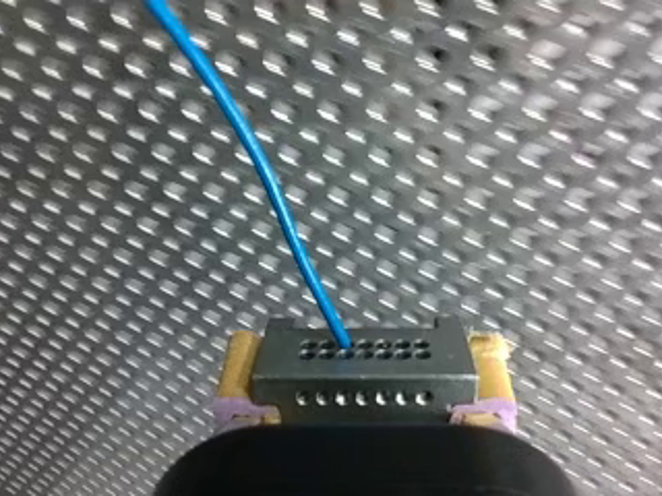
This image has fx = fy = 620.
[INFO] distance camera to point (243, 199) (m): 0.289
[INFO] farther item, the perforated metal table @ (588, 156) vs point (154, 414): point (154, 414)
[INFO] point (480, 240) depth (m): 0.271
